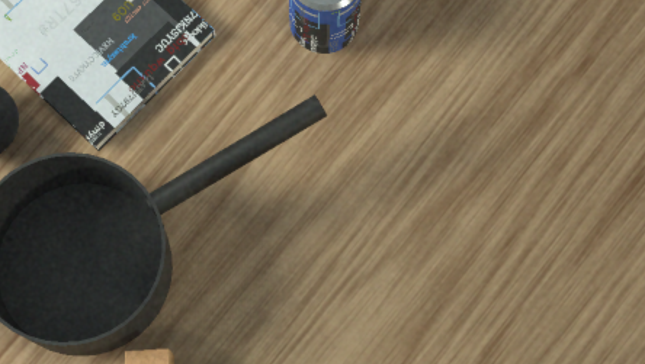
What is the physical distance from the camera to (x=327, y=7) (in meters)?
1.252

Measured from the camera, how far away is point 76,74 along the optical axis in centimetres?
134.1

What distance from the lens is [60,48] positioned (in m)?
1.347

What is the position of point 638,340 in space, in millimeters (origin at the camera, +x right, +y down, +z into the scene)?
(287, 144, 1306)

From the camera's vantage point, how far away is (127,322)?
1.208 meters

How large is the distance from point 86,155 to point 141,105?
4.87 inches

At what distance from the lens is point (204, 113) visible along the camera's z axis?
1352 mm

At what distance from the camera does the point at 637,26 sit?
1378 millimetres

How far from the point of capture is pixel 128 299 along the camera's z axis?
1305mm

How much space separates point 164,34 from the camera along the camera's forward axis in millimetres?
1351

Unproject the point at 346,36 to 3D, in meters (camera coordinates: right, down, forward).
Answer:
(0.022, -0.135, 1.339)

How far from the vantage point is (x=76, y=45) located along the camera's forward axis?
1.348 meters

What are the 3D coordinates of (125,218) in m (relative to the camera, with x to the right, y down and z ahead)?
(-0.183, 0.034, 1.323)
